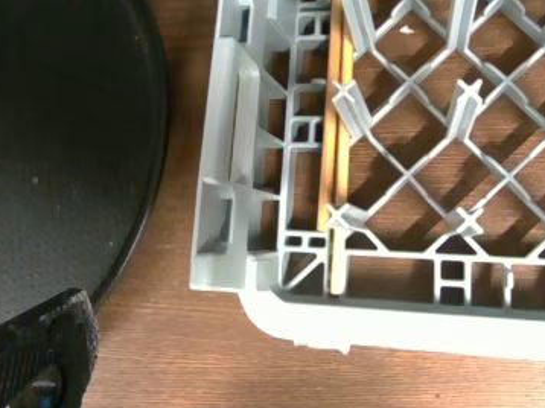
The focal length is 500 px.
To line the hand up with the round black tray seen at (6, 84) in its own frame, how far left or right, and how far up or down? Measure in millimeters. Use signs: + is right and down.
-235, 42
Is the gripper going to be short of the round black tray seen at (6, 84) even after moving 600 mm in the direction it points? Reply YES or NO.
NO
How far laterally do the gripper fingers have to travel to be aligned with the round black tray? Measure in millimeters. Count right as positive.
-235
